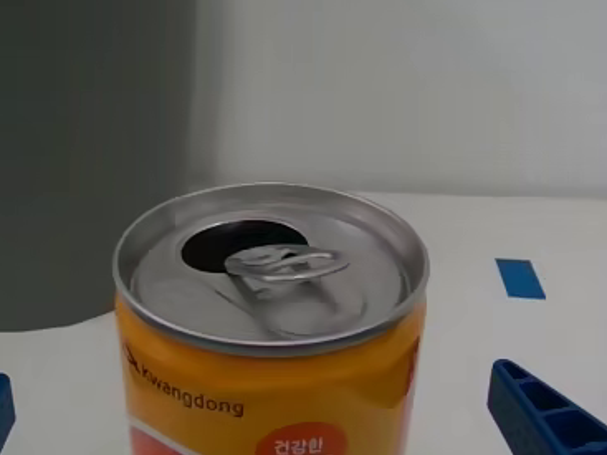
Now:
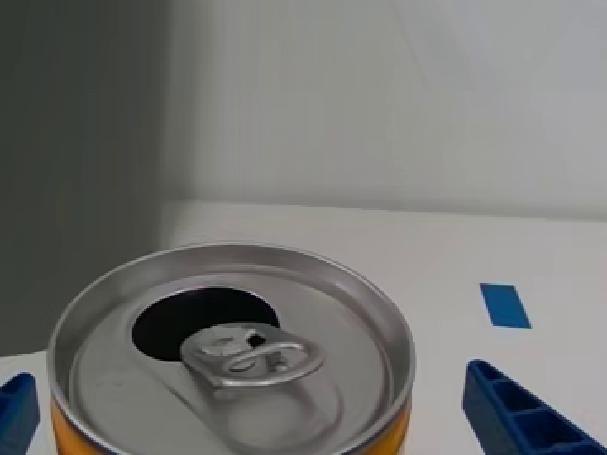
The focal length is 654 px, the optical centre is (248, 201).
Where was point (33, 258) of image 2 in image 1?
[70, 234]
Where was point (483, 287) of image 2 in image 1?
[499, 261]
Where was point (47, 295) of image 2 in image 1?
[82, 270]
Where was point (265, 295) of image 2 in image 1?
[296, 225]
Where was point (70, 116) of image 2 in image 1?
[103, 98]
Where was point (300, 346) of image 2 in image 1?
[327, 255]
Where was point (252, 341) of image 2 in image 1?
[286, 256]
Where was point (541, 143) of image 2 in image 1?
[554, 124]
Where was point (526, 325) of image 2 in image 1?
[541, 295]
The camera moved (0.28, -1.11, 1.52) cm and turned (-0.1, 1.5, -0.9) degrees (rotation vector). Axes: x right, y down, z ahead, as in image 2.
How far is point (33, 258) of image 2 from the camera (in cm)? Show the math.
Match in image 1: (70, 234)
Lens distortion: small
Corrected for the turn = (70, 234) rotated by (0.1, -1.5, 0.9) degrees = (51, 230)
Parallax in y = 230 - 258 = -28 px
Pixels from centre = 230 - 201 = 29 px
Depth = (focal length * move down - pixels from centre * move ahead) / parallax = (654 * (-1.11) - 29 * 1.52) / (-28) = (-725.94 - 44.08) / (-28) = -770.02 / (-28) = 27.5 cm
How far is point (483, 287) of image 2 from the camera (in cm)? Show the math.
Match in image 1: (499, 261)
Lens distortion: small
Corrected for the turn = (499, 261) rotated by (0.1, -1.5, 0.9) degrees = (479, 263)
Parallax in y = 263 - 287 = -24 px
Pixels from centre = 263 - 201 = 62 px
Depth = (focal length * move down - pixels from centre * move ahead) / parallax = (654 * (-1.11) - 62 * 1.52) / (-24) = (-725.94 - 94.24) / (-24) = -820.18 / (-24) = 34.2 cm
